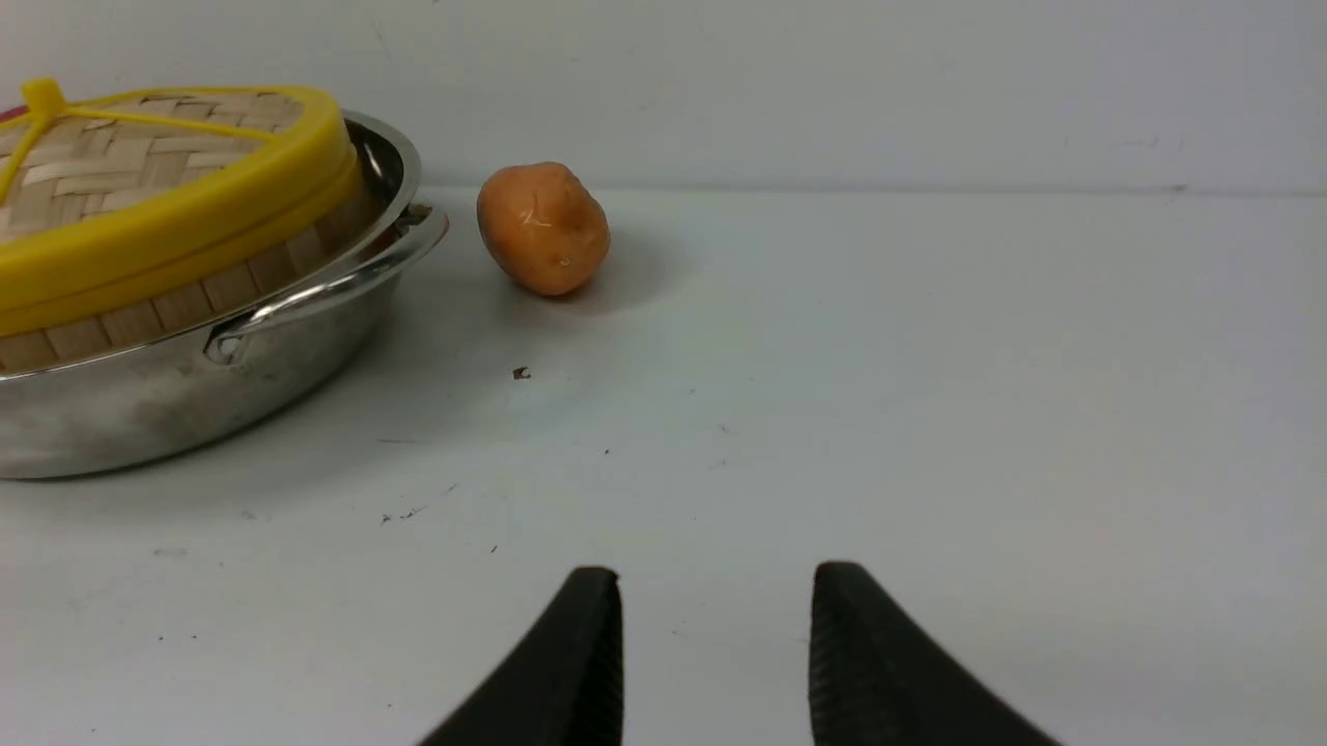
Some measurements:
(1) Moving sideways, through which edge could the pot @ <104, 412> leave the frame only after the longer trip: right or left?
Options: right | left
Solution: right
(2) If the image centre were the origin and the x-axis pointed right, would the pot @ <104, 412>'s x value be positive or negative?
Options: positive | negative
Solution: negative
